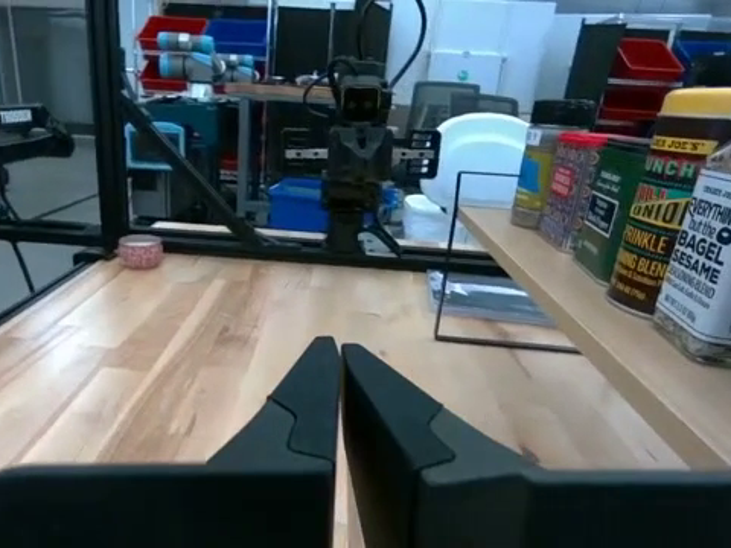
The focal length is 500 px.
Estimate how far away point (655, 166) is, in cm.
23.6
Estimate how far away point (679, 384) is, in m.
0.19
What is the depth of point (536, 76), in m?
3.68
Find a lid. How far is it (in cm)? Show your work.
Pixel: (570, 113)
Opposite edges: (532, 113), (594, 113)
Apparent span = 594 - 532 = 62 px
Real span ≈ 4.9 cm
Depth = focal length · real span / apparent span = 500 · 4.9 / 62 = 39.5 cm
